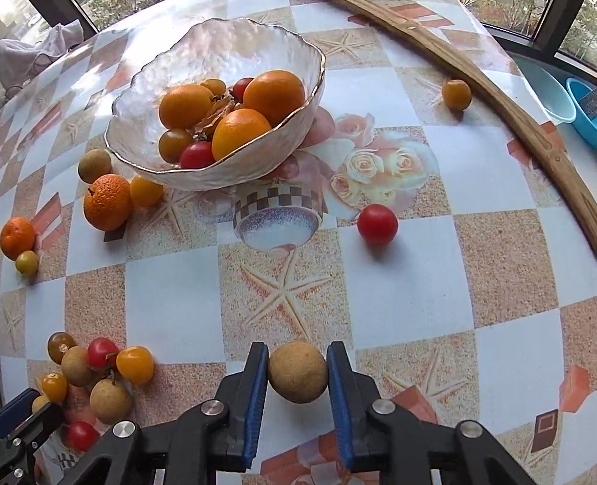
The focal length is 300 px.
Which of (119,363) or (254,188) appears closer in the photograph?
(119,363)

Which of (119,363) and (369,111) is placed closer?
(119,363)

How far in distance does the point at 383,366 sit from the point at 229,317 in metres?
0.083

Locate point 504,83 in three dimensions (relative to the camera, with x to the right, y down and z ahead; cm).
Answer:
(16.8, -13.9, 17.4)

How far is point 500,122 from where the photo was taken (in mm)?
165

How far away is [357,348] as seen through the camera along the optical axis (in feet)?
0.446

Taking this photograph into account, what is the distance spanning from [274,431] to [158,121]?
8.16 inches

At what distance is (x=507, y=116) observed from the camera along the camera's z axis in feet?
0.513

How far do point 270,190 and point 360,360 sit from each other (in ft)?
0.343

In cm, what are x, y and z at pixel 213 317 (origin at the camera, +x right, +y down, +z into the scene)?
(-4.6, 4.0, 14.9)

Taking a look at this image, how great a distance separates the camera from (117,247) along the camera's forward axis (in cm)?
17.1

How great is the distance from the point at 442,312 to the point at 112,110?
0.731 feet

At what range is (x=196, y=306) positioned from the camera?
15.2 cm

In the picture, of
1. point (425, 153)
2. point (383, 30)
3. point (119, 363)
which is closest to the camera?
point (119, 363)

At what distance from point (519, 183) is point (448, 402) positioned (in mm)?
142

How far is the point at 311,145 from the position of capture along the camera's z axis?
0.174m

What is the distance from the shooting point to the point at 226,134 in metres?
0.144

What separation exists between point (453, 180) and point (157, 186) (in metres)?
0.178

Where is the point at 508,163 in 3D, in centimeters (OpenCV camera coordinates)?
(13.9, -5.8, 15.5)

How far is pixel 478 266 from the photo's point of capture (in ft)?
0.459

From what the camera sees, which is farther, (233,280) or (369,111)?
(369,111)

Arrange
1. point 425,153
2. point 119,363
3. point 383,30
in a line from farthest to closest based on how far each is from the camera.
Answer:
point 383,30 > point 425,153 > point 119,363

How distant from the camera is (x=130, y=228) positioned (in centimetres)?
17.3
